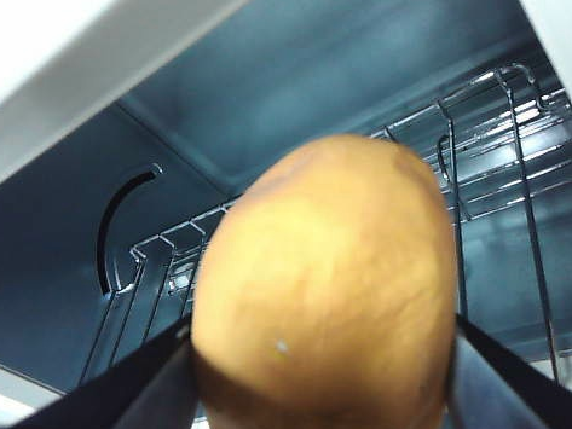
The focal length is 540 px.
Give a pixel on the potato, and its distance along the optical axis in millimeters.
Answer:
(325, 308), 97 millimeters

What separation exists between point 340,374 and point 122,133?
0.309 meters

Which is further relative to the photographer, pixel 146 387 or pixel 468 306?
pixel 468 306

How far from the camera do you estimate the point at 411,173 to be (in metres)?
0.111

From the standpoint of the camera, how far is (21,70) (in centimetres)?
9.7

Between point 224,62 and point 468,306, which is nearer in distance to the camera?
point 468,306

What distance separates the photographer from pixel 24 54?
0.312ft

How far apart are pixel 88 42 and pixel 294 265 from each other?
0.165 feet

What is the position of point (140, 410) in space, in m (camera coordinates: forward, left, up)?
(0.096, 0.025, -0.034)

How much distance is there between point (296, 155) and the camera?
0.117 meters

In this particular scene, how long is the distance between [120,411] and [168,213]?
32.2 cm

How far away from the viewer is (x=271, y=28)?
0.326 meters

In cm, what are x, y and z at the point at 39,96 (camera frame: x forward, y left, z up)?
(10.2, 4.4, 2.1)

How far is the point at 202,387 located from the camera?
4.42 inches

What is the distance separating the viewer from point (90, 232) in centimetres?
36.4

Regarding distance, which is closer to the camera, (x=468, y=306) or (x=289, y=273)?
(x=289, y=273)

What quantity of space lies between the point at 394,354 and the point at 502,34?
24.5 centimetres

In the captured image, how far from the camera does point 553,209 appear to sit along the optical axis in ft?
0.835
